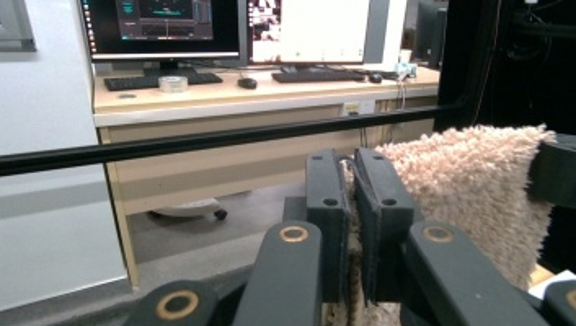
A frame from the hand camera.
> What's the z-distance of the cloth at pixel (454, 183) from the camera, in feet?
~0.5ft
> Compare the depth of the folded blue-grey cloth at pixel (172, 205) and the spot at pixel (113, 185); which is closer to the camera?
Can't see any folded blue-grey cloth
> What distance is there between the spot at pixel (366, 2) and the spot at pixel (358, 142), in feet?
~2.3ft
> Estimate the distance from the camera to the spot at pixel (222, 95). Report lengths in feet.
~4.3ft
